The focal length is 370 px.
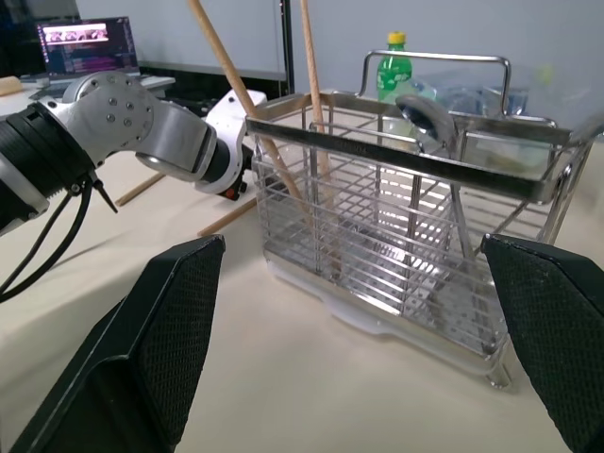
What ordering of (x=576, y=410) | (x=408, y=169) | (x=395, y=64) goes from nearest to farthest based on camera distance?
(x=576, y=410), (x=408, y=169), (x=395, y=64)

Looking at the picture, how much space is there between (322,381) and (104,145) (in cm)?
22.9

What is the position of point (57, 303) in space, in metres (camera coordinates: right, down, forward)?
(-0.207, 0.066, 0.315)

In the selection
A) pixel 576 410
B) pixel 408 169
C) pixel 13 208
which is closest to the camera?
pixel 576 410

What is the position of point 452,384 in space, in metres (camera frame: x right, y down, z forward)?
(0.097, 0.100, 0.234)

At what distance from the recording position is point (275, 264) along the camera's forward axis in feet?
1.070

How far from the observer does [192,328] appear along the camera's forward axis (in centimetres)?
7.7

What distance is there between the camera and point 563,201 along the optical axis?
174 mm

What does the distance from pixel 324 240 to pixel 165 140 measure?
15.7cm

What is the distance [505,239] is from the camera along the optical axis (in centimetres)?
9.4

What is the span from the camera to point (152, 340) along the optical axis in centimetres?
6.1

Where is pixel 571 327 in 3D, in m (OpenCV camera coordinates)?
(0.050, 0.019, 0.067)

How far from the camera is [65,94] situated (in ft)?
0.863

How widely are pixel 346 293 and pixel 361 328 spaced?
2.7 centimetres

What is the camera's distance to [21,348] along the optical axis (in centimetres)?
27.5

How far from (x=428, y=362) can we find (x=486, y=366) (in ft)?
0.121

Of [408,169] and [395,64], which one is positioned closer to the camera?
[408,169]

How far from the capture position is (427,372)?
0.243 meters

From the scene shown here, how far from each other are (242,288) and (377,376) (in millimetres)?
137

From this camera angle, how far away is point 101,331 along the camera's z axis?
0.201ft

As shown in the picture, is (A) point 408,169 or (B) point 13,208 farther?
(B) point 13,208

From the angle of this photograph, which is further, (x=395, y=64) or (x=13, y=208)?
(x=395, y=64)

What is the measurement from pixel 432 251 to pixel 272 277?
6.26 inches
